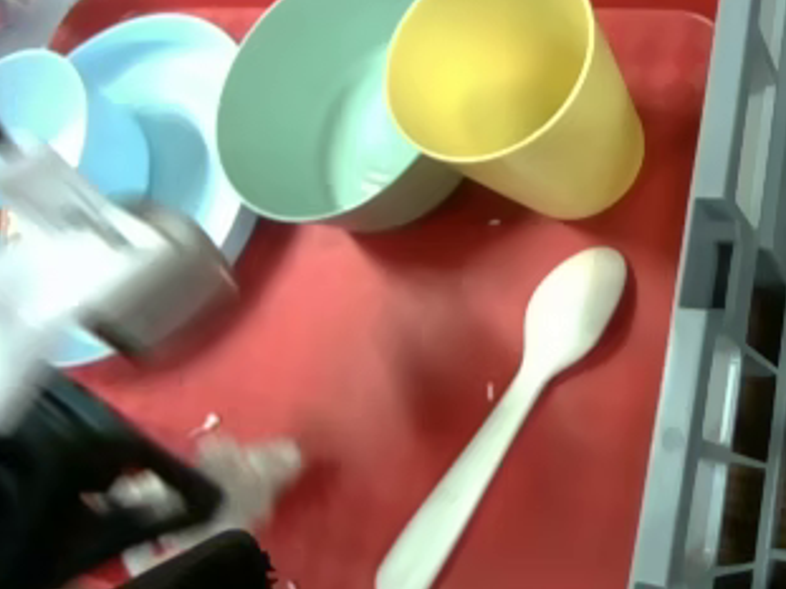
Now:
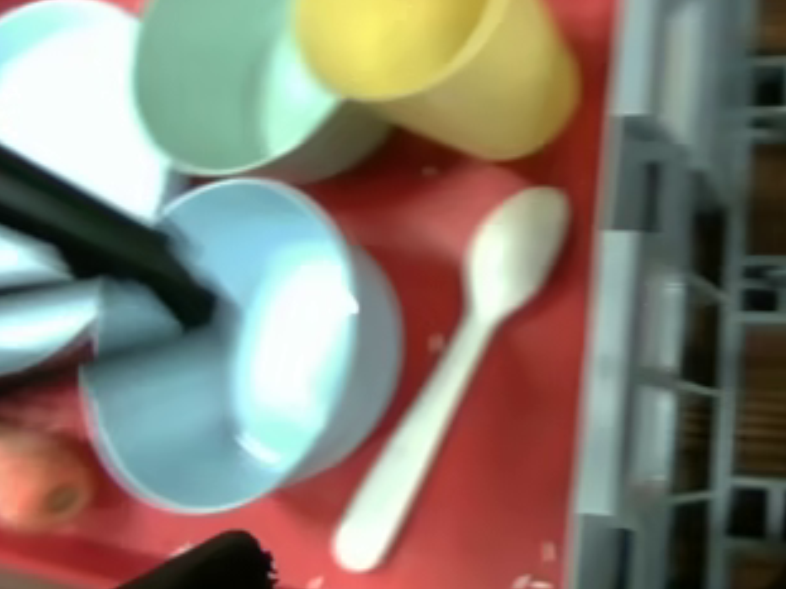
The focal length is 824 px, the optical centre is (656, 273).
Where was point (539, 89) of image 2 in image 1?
[609, 154]
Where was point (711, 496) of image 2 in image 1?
[753, 569]
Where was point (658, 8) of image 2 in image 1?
[740, 94]
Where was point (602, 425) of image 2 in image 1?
[662, 498]
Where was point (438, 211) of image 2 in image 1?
[500, 262]
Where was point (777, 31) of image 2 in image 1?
out of view
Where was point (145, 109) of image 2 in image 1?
[232, 146]
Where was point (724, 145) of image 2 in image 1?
out of view
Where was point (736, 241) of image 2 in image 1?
out of view
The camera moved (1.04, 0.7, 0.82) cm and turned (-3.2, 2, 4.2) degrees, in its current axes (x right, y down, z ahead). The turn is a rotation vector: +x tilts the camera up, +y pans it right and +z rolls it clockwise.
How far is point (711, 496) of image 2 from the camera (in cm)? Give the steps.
In image 1: (753, 569)
Lens distortion: small
Corrected for the turn = (753, 569) rotated by (3.2, -2, -4.2) degrees = (742, 510)
Disparity in x = 742 - 711 = 31 px
Pixels from centre = 742 - 656 = 86 px
Depth = (focal length * move right - pixels from centre * move ahead) / disparity = (824 * 1.04 - 86 * 0.82) / 31 = (856.96 - 70.52) / 31 = 786.44 / 31 = 25.4 cm
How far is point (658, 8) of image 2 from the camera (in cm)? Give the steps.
In image 1: (740, 94)
Lens distortion: small
Corrected for the turn = (740, 94) rotated by (3.2, -2, -4.2) degrees = (697, 41)
Disparity in x = 697 - 658 = 39 px
Pixels from centre = 697 - 656 = 41 px
Depth = (focal length * move right - pixels from centre * move ahead) / disparity = (824 * 1.04 - 41 * 0.82) / 39 = (856.96 - 33.62) / 39 = 823.34 / 39 = 21.1 cm
